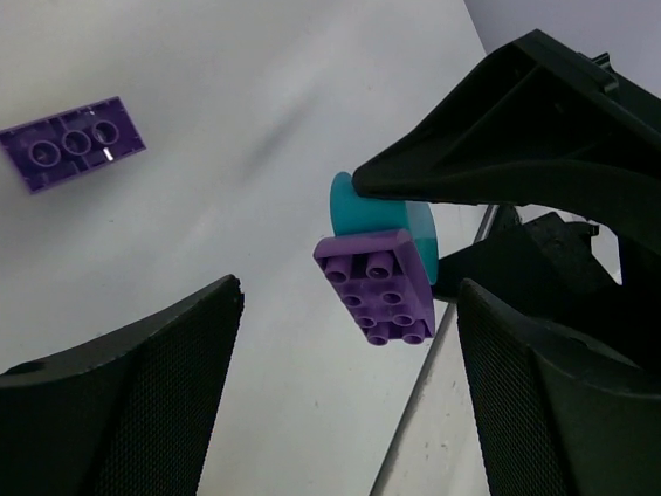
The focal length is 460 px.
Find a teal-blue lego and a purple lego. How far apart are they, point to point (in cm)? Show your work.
Teal-blue lego: pixel (355, 214), depth ~ 17.9 cm
Purple lego: pixel (53, 150), depth ~ 22.5 cm
Difference across the image ~ 15.5 cm
Depth difference = 22.5 - 17.9 = 4.6 cm
Total distance = sqrt(difference across the image**2 + depth difference**2) = sqrt(15.5**2 + 4.6**2) = 16.2 cm
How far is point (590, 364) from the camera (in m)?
0.08
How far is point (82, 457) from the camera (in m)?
0.07
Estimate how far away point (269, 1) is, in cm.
36.4
